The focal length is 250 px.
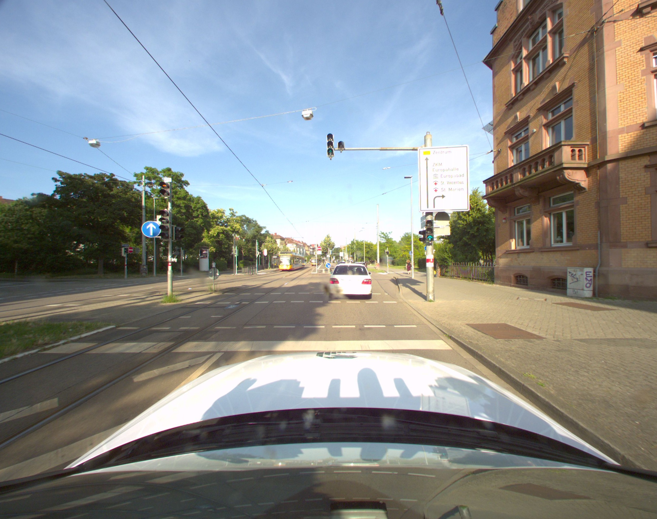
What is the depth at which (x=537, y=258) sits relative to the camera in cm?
1102

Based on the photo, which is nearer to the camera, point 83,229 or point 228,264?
point 83,229

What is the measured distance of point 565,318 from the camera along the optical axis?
592 cm

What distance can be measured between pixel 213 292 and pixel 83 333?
6623mm

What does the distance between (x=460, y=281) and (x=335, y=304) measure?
10.9m

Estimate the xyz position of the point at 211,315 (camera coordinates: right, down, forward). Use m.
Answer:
(-3.46, 1.61, 6.99)

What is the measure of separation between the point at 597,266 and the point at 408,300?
6378mm

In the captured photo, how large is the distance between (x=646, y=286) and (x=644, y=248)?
1178 millimetres

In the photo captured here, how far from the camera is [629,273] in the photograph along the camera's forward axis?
311 inches

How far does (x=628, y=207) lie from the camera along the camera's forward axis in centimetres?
795

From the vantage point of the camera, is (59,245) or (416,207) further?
(59,245)

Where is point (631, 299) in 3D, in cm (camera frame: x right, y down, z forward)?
(950, 130, 784)

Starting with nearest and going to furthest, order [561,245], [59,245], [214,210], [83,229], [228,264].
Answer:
[561,245] → [83,229] → [59,245] → [214,210] → [228,264]

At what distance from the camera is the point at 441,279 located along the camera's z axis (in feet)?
58.5

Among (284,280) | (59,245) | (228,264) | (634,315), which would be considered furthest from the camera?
(228,264)

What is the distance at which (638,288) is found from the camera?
779cm

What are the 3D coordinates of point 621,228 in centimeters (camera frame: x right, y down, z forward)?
(944, -97, 805)

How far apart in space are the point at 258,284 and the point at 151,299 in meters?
7.34

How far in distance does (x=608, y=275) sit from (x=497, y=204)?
5.74 metres

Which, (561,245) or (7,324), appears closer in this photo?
(7,324)

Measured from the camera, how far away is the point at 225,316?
276 inches

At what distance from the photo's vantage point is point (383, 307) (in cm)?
827

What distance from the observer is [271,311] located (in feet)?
24.3
